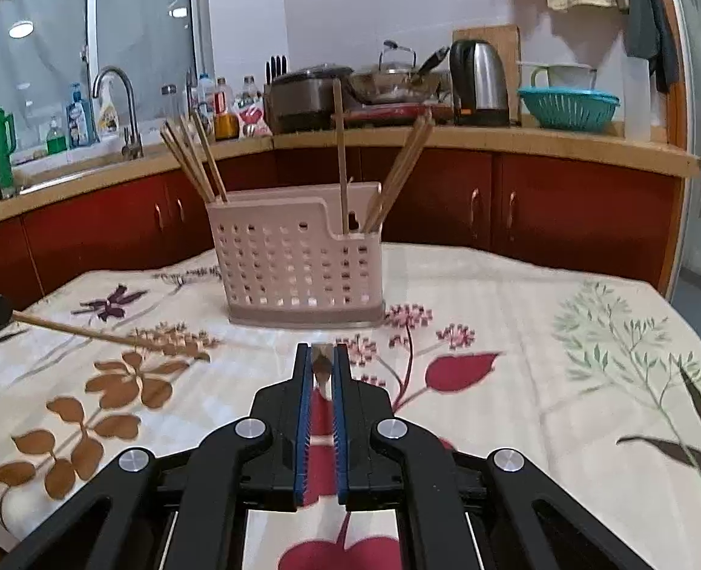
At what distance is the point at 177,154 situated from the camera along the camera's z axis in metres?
0.34

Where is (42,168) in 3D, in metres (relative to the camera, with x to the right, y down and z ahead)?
(-1.144, -0.422, 0.987)

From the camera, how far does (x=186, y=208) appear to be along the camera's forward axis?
0.96m

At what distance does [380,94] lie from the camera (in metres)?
1.01

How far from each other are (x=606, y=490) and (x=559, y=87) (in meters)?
0.99

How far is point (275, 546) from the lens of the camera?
18.5cm

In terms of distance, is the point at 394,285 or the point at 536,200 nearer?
the point at 394,285

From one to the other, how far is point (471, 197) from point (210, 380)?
0.61 m

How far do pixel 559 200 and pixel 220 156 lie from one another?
890mm

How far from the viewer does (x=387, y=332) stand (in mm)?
402

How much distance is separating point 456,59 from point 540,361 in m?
0.75

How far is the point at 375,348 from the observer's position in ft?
1.24

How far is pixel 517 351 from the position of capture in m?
0.35

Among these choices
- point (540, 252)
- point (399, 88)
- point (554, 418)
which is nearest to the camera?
point (554, 418)

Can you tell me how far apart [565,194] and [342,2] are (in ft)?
4.51

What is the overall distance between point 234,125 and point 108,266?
0.82 meters

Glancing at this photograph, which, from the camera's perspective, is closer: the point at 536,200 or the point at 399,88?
the point at 536,200

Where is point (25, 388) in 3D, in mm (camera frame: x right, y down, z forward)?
(-373, 129, 298)

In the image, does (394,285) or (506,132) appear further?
(506,132)

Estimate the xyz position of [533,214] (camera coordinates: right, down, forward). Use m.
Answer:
(0.360, -0.131, 0.659)

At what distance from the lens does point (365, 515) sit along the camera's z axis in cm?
20.5

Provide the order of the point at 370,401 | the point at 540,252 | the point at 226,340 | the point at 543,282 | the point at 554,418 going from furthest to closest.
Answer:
the point at 540,252 → the point at 543,282 → the point at 226,340 → the point at 554,418 → the point at 370,401

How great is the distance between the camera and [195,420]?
0.29 m
